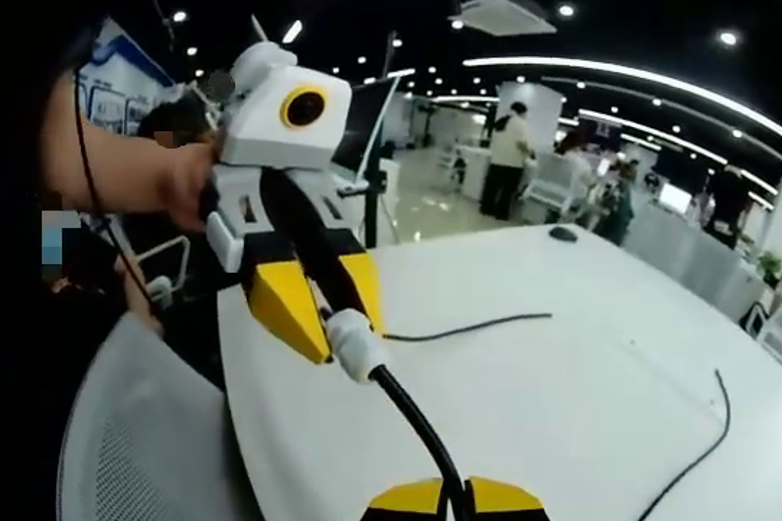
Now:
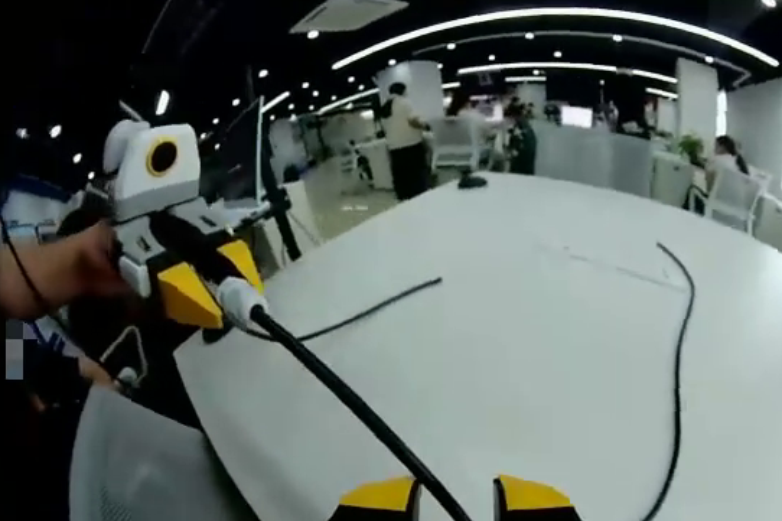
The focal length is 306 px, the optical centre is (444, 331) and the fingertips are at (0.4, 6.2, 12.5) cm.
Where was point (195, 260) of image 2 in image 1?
[308, 261]
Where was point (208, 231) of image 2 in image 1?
[331, 225]
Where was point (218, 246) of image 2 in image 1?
[341, 253]
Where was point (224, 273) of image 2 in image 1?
[344, 301]
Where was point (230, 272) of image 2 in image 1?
[351, 300]
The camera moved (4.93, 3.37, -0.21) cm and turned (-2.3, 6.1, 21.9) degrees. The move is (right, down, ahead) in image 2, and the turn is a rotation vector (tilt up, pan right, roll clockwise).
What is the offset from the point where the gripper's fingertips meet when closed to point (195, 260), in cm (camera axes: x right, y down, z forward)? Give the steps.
In image 1: (308, 261)
Lens distortion: too large to triangulate
Estimated depth ≈ 14.8 cm
Right of the camera ≈ -16.4 cm
Down from the camera ≈ -4.7 cm
From the fingertips = (right, down, depth) - fingertips = (-16.4, -4.7, 14.8) - (0.4, 6.2, 12.5) = (-16.8, -10.9, 2.3) cm
If I closed now, would that point be between the fingertips? no
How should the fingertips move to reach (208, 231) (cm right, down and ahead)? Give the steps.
In image 1: (331, 225)
Lens distortion: too large to triangulate
Estimated depth ≈ 15.2 cm
Right of the camera ≈ -15.8 cm
Down from the camera ≈ -6.7 cm
From the fingertips = (right, down, depth) - fingertips = (-15.8, -6.7, 15.2) - (0.4, 6.2, 12.5) = (-16.2, -12.9, 2.7) cm
If I closed now, would that point be between the fingertips? no
